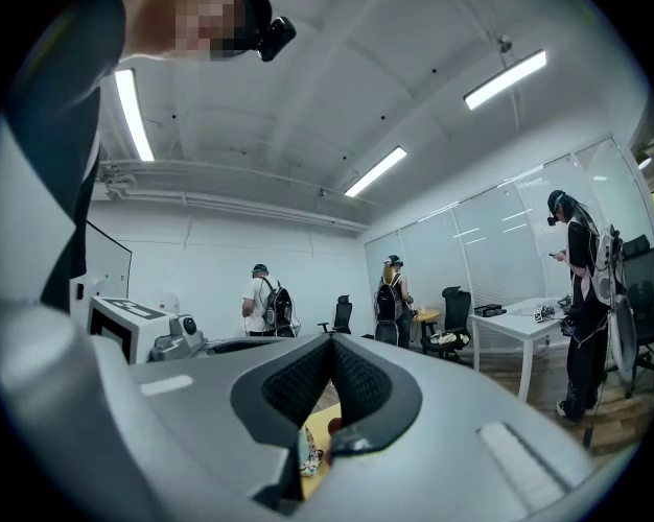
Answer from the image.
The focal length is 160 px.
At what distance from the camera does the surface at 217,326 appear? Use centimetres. approx. 214.8 cm
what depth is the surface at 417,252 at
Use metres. approx. 2.582 m
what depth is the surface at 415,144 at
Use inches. approx. 82.7 in
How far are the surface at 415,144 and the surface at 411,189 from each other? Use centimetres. approx. 84.5 cm
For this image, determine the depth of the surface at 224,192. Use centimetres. approx. 271.7 cm
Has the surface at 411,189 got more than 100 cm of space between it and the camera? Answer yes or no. yes
